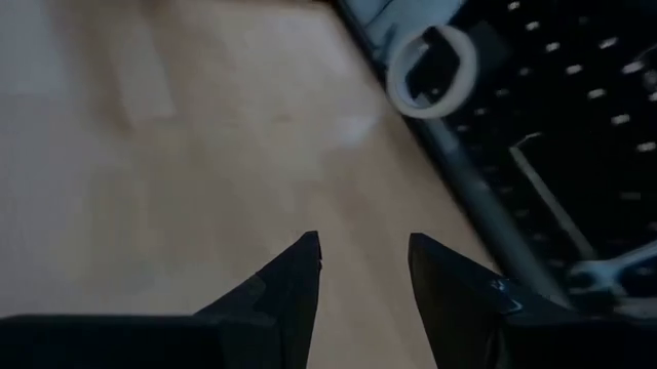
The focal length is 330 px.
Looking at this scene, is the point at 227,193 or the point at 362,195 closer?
the point at 227,193

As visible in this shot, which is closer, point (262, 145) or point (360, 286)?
point (360, 286)

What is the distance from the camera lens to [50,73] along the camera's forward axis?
12.22 inches

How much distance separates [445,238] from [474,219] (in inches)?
2.14

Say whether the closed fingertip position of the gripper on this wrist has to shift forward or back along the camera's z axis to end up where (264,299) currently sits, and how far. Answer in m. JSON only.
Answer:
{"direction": "back", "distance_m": 0.046}

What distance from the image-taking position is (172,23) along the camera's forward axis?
0.407m

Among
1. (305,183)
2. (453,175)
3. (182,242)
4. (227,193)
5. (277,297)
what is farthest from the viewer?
(453,175)

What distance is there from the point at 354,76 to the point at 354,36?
9.7 centimetres

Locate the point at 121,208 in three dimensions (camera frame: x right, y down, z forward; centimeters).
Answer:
(-17.4, 1.9, 27.3)

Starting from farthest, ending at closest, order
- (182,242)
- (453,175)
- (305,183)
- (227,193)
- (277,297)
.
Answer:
(453,175), (305,183), (227,193), (182,242), (277,297)

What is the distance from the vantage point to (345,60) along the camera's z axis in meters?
0.508

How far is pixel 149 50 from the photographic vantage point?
370 mm

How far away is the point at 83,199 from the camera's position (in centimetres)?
26.6

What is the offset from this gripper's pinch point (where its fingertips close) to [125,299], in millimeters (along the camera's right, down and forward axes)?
(-161, 65, 133)

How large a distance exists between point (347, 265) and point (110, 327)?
0.303 meters

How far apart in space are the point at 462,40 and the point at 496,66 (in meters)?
0.072

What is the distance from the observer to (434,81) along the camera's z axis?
0.455 m

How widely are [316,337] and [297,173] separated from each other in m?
0.165

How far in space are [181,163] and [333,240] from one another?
16.5cm

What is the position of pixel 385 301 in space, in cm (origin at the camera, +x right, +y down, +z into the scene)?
(5.2, 11.3, 32.3)

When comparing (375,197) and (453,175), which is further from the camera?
(453,175)

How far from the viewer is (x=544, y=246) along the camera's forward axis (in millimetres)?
375

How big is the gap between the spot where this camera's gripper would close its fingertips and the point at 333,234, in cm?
23.4

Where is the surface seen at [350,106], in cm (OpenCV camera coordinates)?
(2.6, -10.9, 45.7)

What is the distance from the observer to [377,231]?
36.4cm

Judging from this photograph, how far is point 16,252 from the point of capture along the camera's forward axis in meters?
0.231

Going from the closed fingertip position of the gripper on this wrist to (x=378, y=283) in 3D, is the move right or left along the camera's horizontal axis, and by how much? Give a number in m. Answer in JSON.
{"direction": "right", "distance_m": 0.036}
